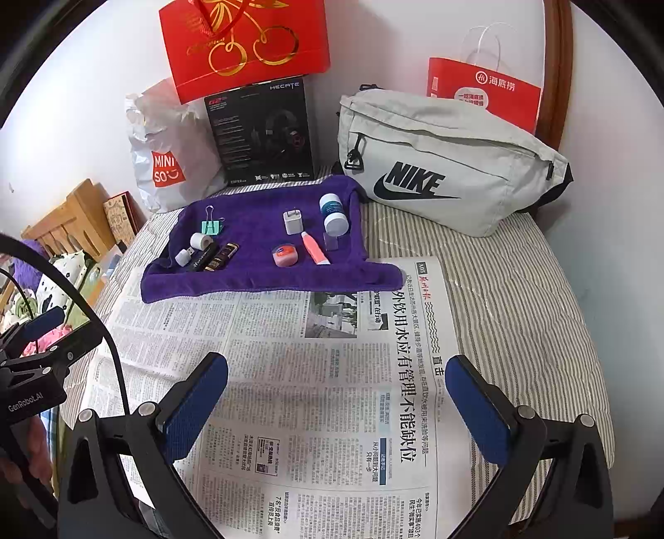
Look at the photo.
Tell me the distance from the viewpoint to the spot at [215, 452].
Depth: 7.8 in.
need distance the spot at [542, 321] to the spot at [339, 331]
Around 11.2 in.
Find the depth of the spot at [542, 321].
Estimated at 10.6 in.
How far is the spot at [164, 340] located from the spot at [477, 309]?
My estimate is 16.8 in.
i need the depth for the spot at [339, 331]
Roughly 11.5 in.
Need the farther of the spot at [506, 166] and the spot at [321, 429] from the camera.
The spot at [506, 166], I'd say.
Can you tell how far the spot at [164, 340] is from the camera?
Roughly 11.5 in from the viewpoint.
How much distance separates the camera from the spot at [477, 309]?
11.6 in or so.
